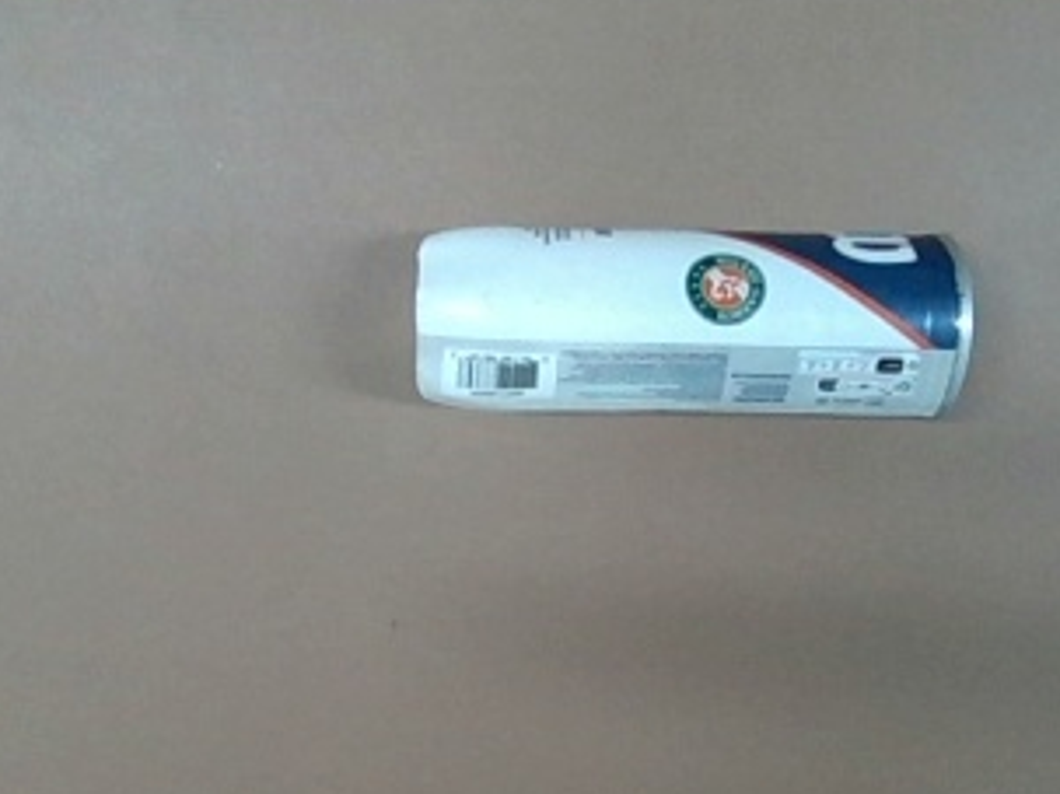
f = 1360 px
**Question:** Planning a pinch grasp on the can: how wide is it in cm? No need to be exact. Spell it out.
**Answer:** Seven centimetres.

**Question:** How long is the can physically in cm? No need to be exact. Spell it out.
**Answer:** Twenty-one centimetres.

